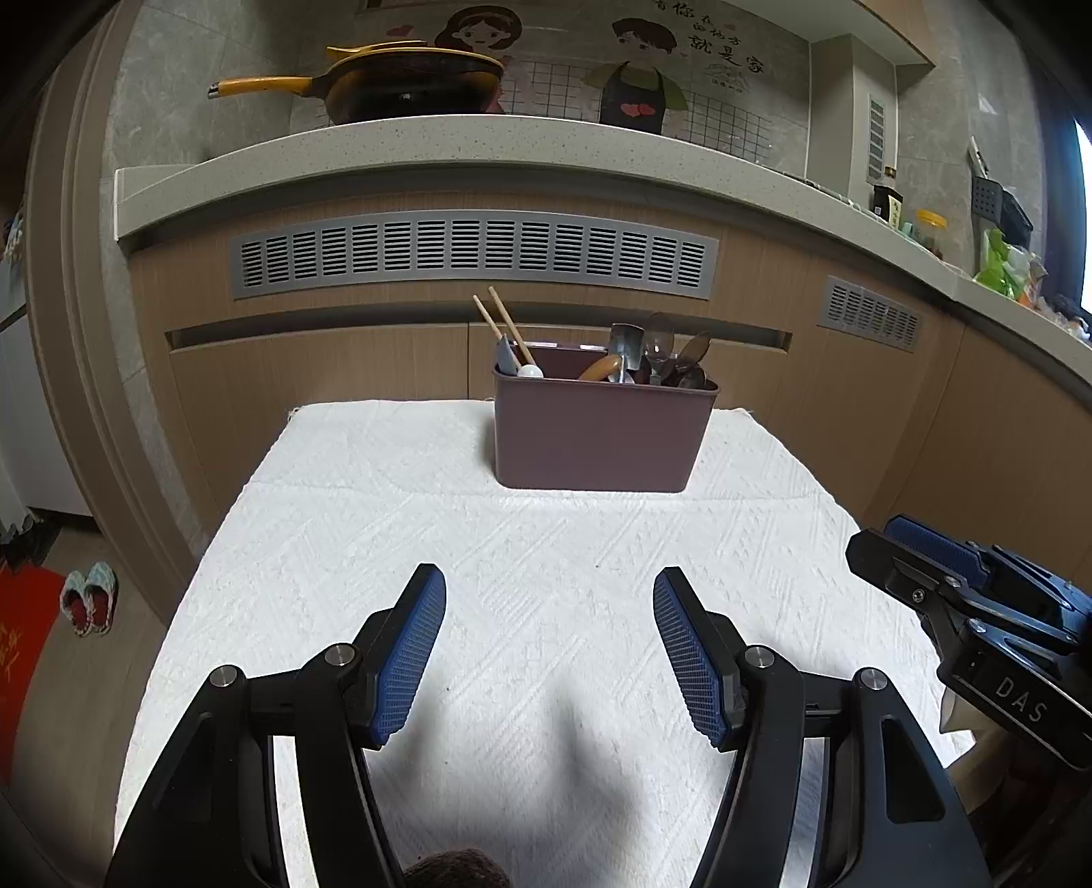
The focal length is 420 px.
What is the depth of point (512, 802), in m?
0.156
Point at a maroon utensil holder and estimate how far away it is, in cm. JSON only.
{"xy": [566, 433], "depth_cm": 34.1}
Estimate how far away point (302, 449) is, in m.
0.389
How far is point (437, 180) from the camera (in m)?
0.365
